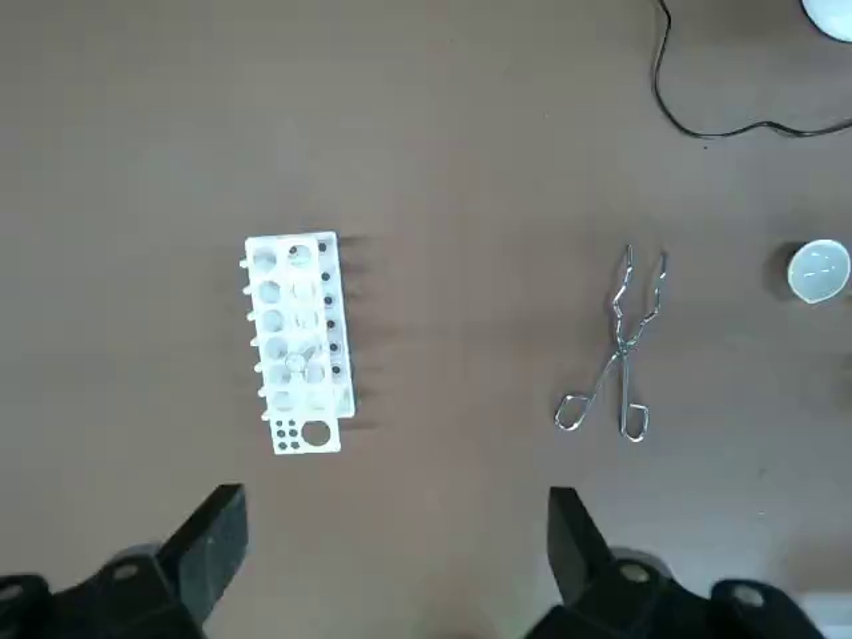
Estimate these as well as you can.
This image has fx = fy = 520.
The white test tube rack at pixel (x=298, y=342): still ahead of the fingertips after they advance 80 centimetres in the direction they face? Answer yes or no.
=> no
what's the side-to-side gap from the fingers to the white test tube rack at pixel (x=298, y=342)
I need it in cm. No need to be exact. Write numbers in words.
=> thirteen centimetres left
